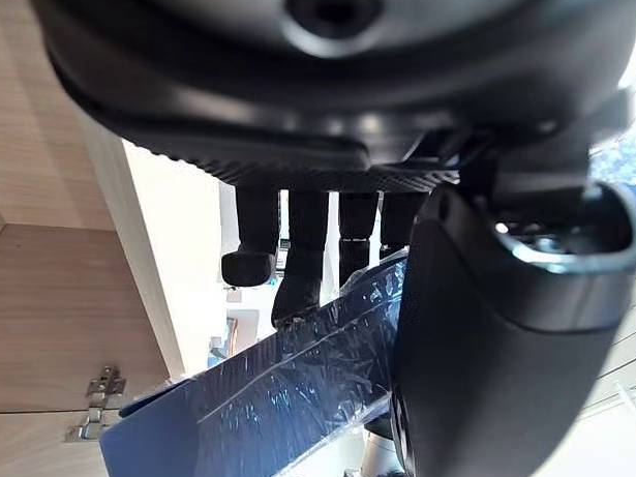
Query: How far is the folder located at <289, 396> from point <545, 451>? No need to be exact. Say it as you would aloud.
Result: seven centimetres
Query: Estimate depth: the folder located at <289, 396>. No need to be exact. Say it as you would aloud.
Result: nine centimetres
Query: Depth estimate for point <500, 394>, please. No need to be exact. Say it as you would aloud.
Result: five centimetres
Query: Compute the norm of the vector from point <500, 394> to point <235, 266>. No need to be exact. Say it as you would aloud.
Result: eleven centimetres
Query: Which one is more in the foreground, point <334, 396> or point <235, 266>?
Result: point <334, 396>
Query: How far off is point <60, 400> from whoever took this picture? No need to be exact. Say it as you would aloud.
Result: forty-three centimetres
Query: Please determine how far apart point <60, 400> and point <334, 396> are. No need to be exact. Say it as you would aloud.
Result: fifty-three centimetres
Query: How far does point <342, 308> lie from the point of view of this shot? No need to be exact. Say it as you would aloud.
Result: ten centimetres
